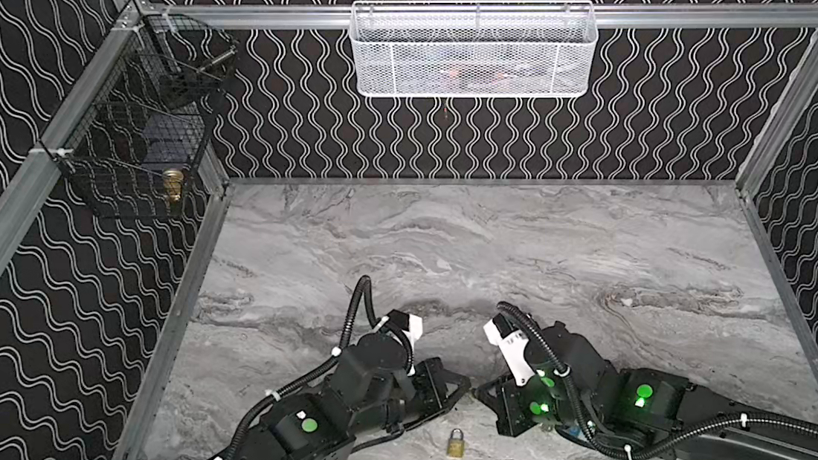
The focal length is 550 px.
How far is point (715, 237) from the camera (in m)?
1.138
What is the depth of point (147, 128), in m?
0.920
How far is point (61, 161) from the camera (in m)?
0.716
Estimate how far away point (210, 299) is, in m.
1.039
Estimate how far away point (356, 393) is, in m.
0.577
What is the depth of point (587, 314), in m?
1.019
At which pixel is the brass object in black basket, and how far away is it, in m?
(172, 176), 0.824 m
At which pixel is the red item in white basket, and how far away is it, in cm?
(456, 71), 97.3 cm
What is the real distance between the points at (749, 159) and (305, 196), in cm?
96.7
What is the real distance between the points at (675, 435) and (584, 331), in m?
0.481
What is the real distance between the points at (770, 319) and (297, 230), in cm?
92.0
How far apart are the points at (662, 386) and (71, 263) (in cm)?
80.4
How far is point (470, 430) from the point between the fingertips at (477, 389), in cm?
15.2
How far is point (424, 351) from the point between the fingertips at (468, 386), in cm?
21.9
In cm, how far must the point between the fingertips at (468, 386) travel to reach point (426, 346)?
22.1
